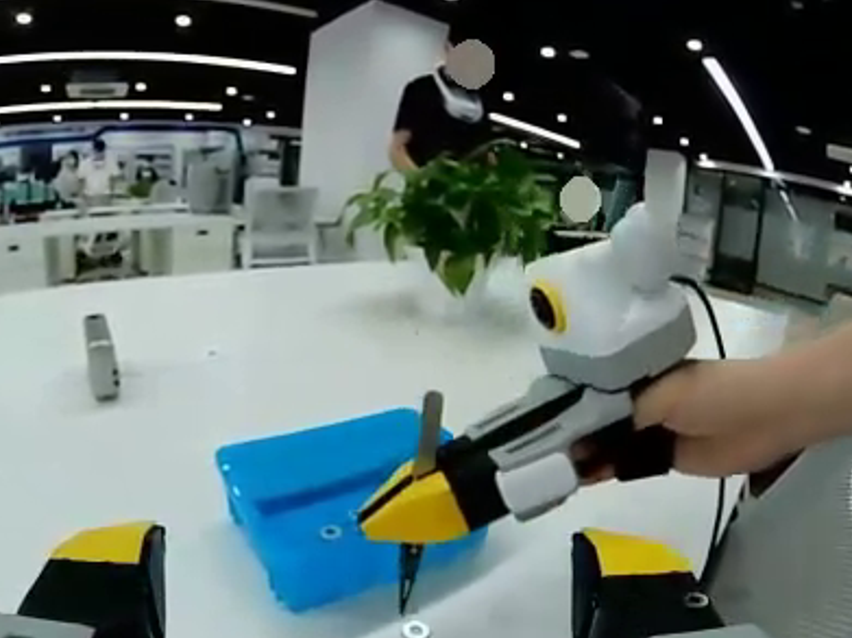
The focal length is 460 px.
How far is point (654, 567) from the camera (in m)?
0.081
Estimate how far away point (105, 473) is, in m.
0.317
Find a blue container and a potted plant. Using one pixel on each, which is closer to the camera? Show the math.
Blue container: at (297, 484), depth ≈ 32.3 cm
Potted plant: at (476, 210), depth ≈ 72.8 cm
Compare the depths: 32.3 < 72.8
Closer: blue container
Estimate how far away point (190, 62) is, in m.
4.262
